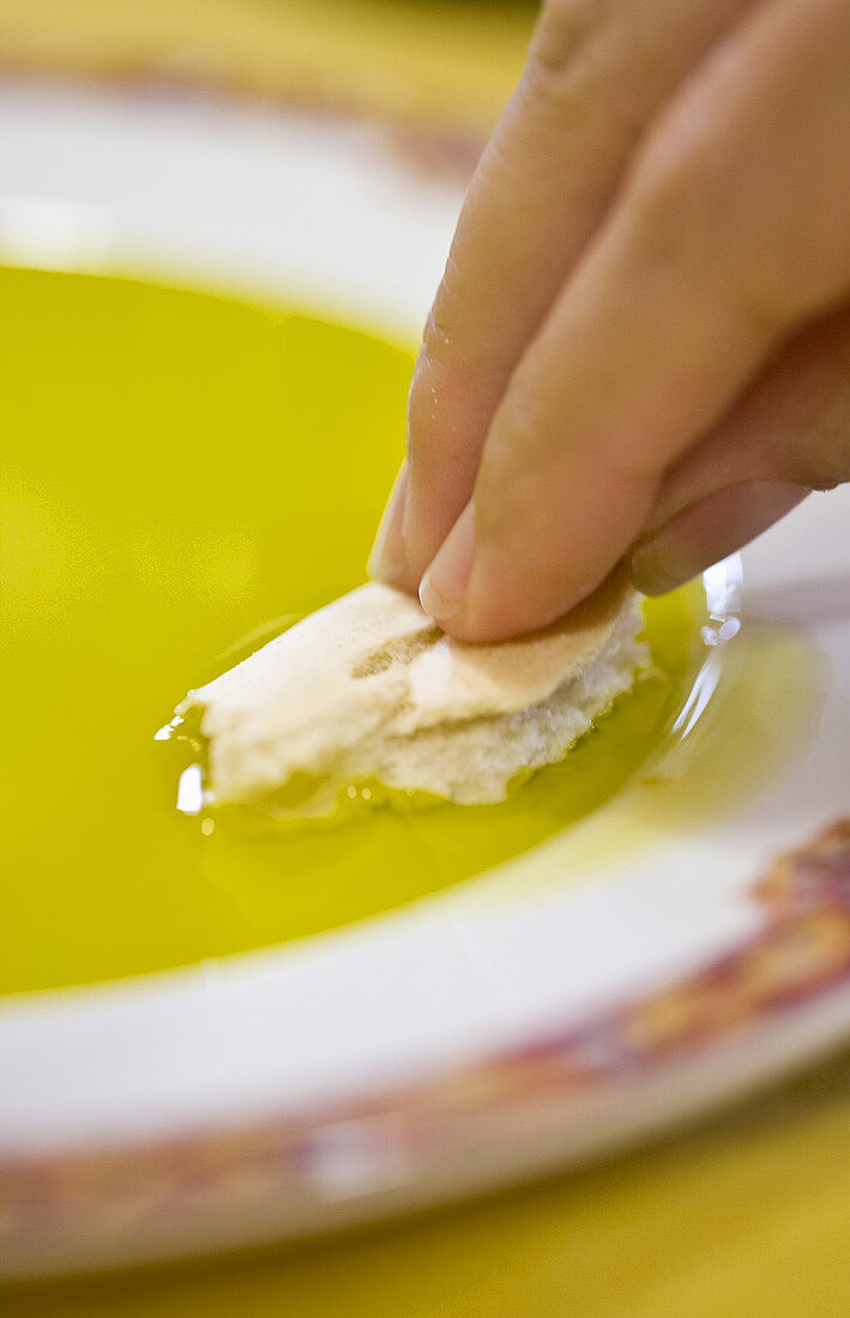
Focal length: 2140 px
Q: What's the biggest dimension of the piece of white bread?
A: 4 centimeters
